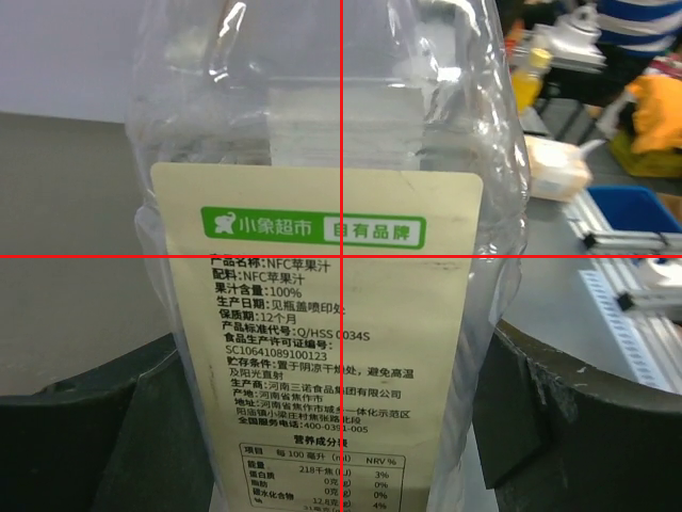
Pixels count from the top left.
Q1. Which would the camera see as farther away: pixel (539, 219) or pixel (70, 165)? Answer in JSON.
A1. {"answer": "pixel (539, 219)"}

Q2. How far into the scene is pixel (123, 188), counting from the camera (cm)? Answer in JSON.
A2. {"answer_cm": 59.9}

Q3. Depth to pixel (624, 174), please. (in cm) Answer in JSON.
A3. {"answer_cm": 250.0}

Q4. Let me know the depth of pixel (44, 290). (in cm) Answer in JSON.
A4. {"answer_cm": 48.2}

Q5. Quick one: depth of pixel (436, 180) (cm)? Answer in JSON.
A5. {"answer_cm": 6.5}

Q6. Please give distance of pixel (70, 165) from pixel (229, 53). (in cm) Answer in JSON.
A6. {"answer_cm": 66.5}

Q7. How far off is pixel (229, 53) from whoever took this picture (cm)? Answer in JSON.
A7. {"answer_cm": 6.9}

